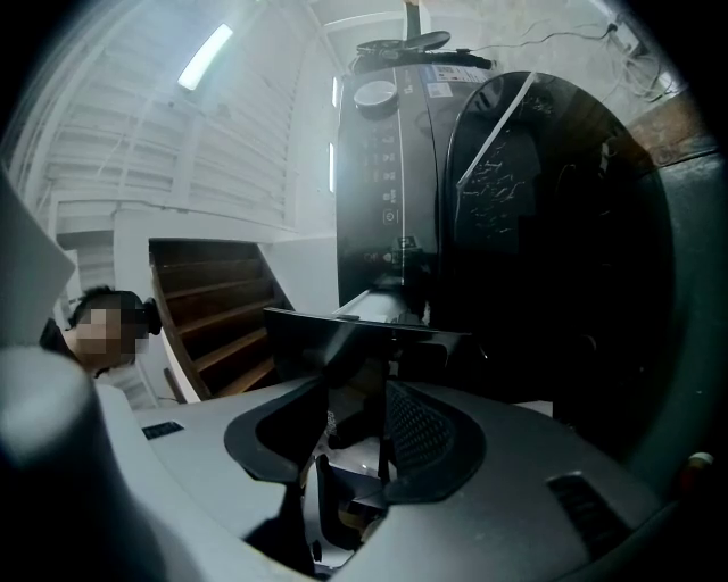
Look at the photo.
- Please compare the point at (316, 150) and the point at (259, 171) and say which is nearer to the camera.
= point at (259, 171)
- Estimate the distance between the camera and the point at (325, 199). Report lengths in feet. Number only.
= 11.7
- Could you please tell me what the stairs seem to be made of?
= Brown wood
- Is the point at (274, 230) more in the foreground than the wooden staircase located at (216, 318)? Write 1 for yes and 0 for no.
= 0
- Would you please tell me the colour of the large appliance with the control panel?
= The appliance is black.
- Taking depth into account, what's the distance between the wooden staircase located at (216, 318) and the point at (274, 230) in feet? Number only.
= 4.4
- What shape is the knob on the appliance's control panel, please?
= The knob is round.
